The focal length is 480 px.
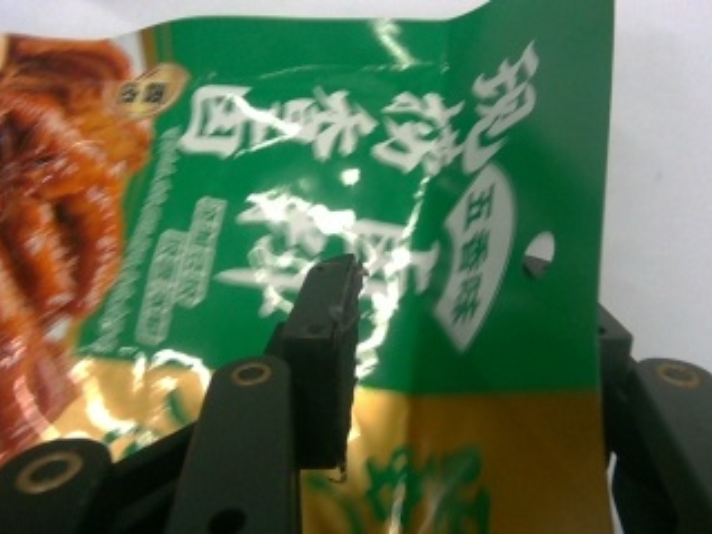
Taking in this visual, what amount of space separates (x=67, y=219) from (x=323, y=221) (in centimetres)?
7.1

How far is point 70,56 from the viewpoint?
0.538 ft

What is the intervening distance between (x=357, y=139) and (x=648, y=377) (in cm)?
10.4

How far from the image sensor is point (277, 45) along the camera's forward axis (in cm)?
15.9

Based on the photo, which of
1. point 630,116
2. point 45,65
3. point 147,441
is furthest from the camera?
point 45,65

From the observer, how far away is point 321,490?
0.379 feet

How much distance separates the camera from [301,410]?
8.0 cm

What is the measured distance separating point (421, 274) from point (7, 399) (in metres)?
0.108

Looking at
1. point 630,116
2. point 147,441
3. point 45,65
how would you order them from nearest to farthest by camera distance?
point 147,441
point 630,116
point 45,65

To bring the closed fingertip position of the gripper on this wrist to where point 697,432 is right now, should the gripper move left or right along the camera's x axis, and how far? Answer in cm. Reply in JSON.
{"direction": "right", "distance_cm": 2.6}

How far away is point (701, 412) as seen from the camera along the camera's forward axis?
61 mm

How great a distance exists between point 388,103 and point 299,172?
3.6cm

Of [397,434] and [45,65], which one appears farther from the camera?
[45,65]

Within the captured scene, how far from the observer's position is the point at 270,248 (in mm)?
135

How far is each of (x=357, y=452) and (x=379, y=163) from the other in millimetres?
81

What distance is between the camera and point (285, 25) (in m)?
0.159

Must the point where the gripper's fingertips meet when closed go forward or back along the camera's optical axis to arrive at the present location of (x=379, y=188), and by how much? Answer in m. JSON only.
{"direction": "forward", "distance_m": 0.030}

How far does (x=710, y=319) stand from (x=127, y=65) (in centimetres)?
19.0

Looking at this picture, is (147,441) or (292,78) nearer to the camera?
(147,441)

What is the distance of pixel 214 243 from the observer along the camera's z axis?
135 millimetres

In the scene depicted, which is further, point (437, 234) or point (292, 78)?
point (292, 78)

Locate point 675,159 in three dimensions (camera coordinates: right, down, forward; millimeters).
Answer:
(94, -32, 136)

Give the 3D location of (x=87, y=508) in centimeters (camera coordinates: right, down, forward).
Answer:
(-2.8, 2.5, 5.3)

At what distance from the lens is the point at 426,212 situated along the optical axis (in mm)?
137

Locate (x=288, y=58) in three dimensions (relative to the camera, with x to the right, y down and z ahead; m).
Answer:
(-0.022, -0.067, 0.157)

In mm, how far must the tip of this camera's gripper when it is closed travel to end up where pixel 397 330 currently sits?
21

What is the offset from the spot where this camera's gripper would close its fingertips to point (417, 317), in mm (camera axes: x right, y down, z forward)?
(0, 5, 18)
